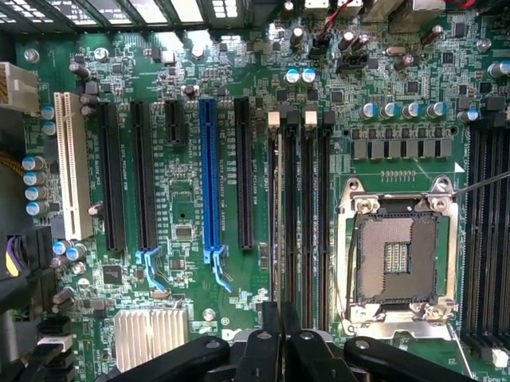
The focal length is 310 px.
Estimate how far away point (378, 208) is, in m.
0.197
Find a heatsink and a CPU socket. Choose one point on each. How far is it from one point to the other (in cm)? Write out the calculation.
Heatsink: pixel (151, 334), depth ≈ 19.7 cm
CPU socket: pixel (396, 255), depth ≈ 20.0 cm
Difference in the image plane ≈ 16.4 cm
Depth difference = 20.0 - 19.7 = 0.3 cm
Distance = √(difference in the image plane² + depth difference²) = √(16.4² + 0.3²) = 16.4 cm
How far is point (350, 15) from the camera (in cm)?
18.2
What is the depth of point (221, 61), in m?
0.190
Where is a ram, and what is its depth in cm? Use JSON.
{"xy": [276, 216], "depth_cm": 19.7}
